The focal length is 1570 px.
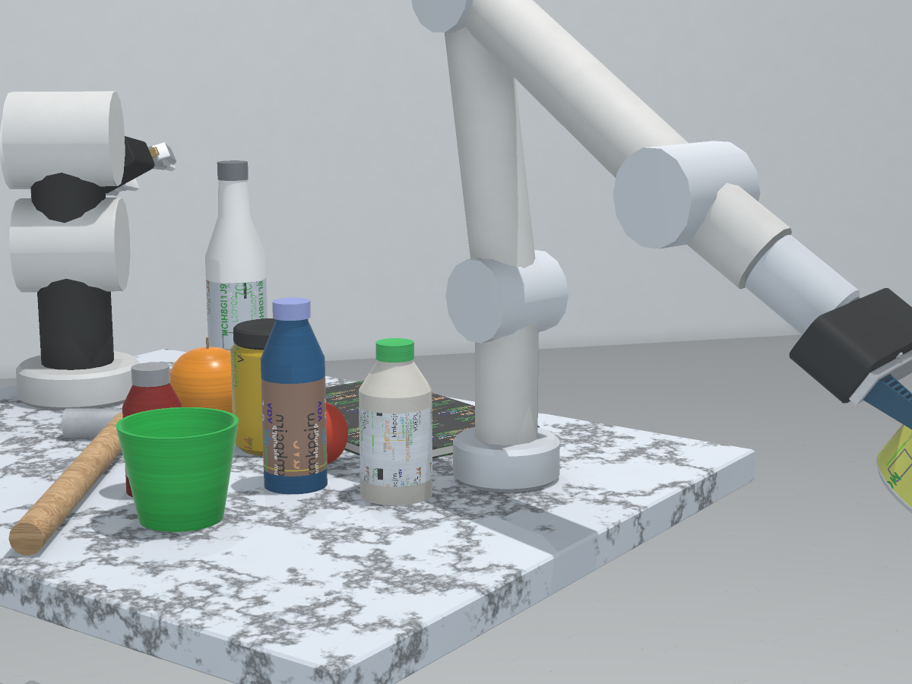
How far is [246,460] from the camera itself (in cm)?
135.1

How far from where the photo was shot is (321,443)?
126.2 centimetres

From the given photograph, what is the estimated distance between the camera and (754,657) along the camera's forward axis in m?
2.710

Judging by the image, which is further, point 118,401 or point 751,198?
point 118,401

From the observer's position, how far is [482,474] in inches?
49.55

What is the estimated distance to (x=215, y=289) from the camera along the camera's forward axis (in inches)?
61.12

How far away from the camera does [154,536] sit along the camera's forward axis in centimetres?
115.9

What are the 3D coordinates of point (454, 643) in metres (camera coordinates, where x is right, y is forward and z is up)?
(-0.001, 1.023, -0.196)

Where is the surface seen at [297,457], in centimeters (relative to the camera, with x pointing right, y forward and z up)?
(-12.6, 125.0, -9.2)

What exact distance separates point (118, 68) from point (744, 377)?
2081 mm

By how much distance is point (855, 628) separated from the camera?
111.57 inches

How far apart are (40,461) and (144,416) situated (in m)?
0.185

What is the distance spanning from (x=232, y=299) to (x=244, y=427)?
226 mm

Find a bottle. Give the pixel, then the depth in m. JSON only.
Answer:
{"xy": [293, 403], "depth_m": 1.241}

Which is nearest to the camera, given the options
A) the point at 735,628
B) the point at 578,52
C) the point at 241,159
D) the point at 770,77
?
the point at 578,52

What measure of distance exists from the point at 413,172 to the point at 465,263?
145.79 inches

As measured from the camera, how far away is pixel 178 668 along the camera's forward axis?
2.672 metres

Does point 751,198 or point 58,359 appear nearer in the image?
point 751,198

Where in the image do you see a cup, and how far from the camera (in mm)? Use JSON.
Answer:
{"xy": [178, 466], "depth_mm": 1148}
